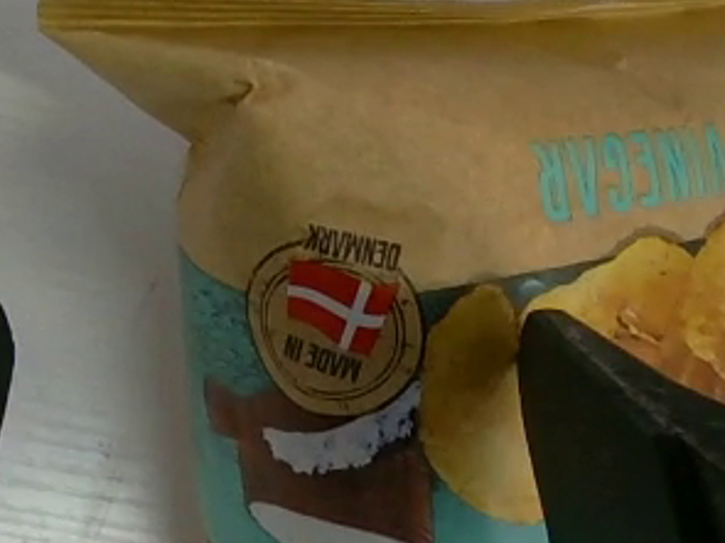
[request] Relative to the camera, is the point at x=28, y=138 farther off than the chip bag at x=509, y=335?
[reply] yes
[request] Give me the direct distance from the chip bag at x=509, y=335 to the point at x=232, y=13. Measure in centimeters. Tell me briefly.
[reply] As the crow flies, the chip bag at x=509, y=335 to the point at x=232, y=13 is 6.5 centimeters.
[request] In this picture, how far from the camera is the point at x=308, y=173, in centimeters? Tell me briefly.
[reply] The z-distance from the camera to the point at x=308, y=173 is 14.2 centimeters.
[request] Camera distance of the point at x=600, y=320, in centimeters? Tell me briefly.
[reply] The estimated depth of the point at x=600, y=320 from the camera is 16.3 centimeters.
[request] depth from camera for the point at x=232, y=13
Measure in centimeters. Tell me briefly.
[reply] Seen from the camera, the point at x=232, y=13 lies at a depth of 14.0 centimeters.
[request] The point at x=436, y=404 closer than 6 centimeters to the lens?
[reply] no
